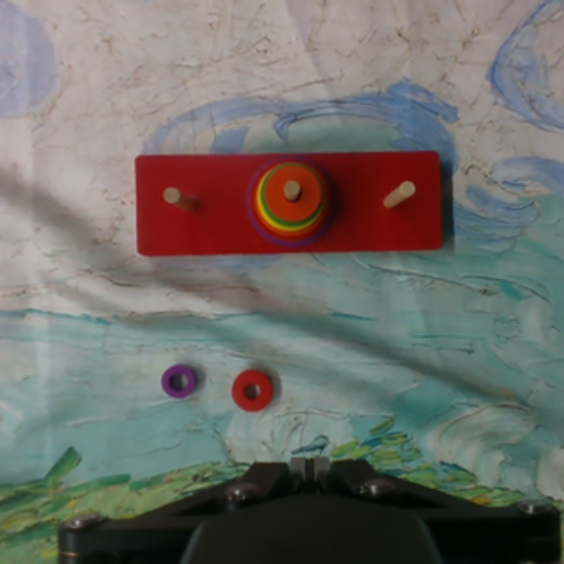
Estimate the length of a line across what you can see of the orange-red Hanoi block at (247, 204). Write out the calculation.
Real span ≈ 17.8 cm
Edges: (136, 206), (440, 201)
Apparent span = √((440 - 136)² + (206 - 201)²) = 304 px
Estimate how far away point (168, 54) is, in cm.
42.5
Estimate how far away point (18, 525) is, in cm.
41.4
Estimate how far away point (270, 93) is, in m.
0.428
